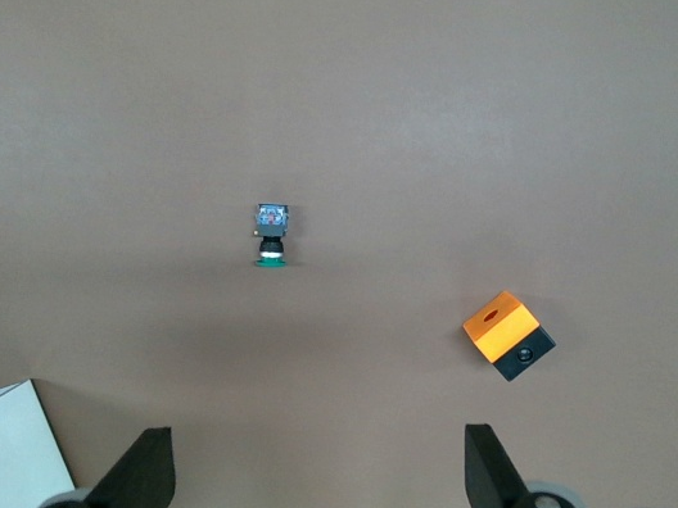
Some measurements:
Using depth, how far is point (132, 390) from point (319, 13) in centimeters?
54.8 cm
What's the depth of point (96, 444) in this frame in centimeters?
69.6 cm
Along the viewing direction, how far away is point (304, 318) in centimeters?
65.4 cm
Depth to point (319, 13), please. Give it in centimeters.
59.7 cm
Find the distance between point (96, 444) and point (425, 114). Give it in centimeters.
62.9 cm
